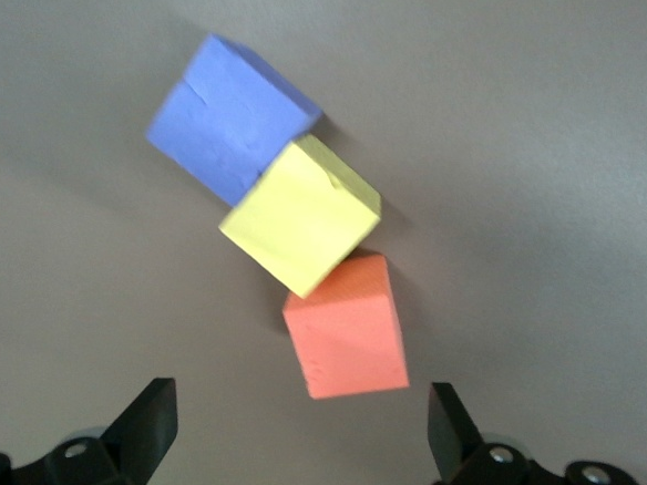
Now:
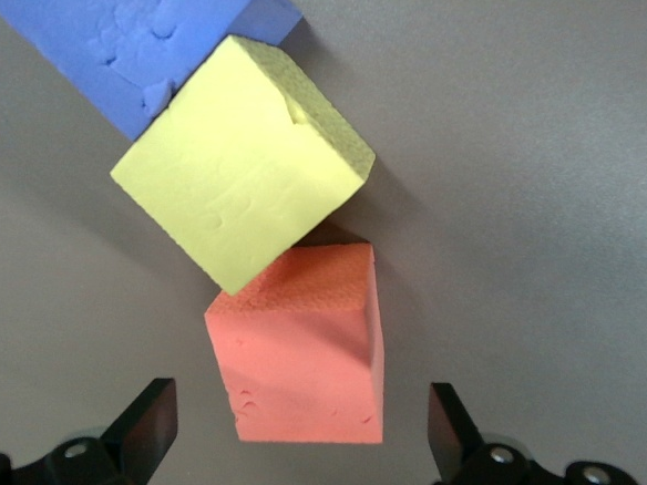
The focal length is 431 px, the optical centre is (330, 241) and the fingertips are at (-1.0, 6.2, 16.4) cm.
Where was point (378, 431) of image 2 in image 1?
[404, 378]
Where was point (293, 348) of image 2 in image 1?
[342, 329]
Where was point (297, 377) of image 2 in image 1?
[346, 348]
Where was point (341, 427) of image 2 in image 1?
[379, 378]
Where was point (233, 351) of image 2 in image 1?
[303, 335]
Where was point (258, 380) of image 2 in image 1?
[321, 353]
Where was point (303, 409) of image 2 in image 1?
[352, 369]
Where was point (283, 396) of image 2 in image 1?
[338, 363]
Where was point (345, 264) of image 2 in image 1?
[368, 269]
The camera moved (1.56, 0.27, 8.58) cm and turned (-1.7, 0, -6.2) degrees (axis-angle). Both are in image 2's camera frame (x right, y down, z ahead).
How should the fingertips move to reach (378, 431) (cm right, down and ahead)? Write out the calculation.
Match in image 1: (404, 378)
Lens distortion: small
Corrected for the turn = (404, 378) rotated by (1.7, 0, 6.2) degrees = (389, 371)
Disparity in y = 371 - 431 = -60 px
Pixels from centre = 371 - 241 = 130 px
Depth = (focal length * move down - pixels from centre * move ahead) / disparity = (431 * 0.27 - 130 * 8.58) / (-60) = (116.37 - 1115.4) / (-60) = -999.03 / (-60) = 16.7 cm
Right of the camera = (x - centre x) * depth / focal length = (378 - 330) * 16.7 / 431 = 1.9 cm
Down from the camera = (y - centre y) * depth / focal length = (431 - 241) * 16.7 / 431 = 7.4 cm
Offset = (right, down, depth) - fingertips = (1.9, 7.4, 16.7) - (-1.0, 6.2, 16.4) = (2.9, 1.2, 0.3) cm
Would closing now pinch that exact spot? maybe
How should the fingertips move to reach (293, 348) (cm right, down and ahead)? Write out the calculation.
Match in image 1: (342, 329)
Lens distortion: small
Corrected for the turn = (342, 329) rotated by (1.7, 0, 6.2) degrees = (333, 317)
Disparity in x = 333 - 293 = 40 px
Pixels from centre = 333 - 330 = 3 px
Depth = (focal length * move right - pixels from centre * move ahead) / disparity = (431 * 1.56 - 3 * 8.58) / 40 = (672.36 - 25.74) / 40 = 646.62 / 40 = 16.2 cm
Right of the camera = (x - centre x) * depth / focal length = (293 - 330) * 16.2 / 431 = -1.4 cm
Down from the camera = (y - centre y) * depth / focal length = (348 - 241) * 16.2 / 431 = 4.0 cm
Offset = (right, down, depth) - fingertips = (-1.4, 4.0, 16.2) - (-1.0, 6.2, 16.4) = (-0.4, -2.2, -0.2) cm
Would closing now pinch that exact spot? no
